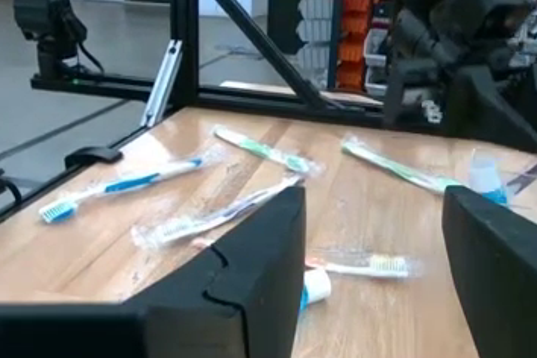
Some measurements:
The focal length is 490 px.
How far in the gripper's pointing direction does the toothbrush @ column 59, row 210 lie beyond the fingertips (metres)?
0.294 m
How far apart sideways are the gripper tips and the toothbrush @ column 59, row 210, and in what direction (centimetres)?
Left 25.7 cm
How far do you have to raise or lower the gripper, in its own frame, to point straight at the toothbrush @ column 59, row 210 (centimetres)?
Down 17.8 cm
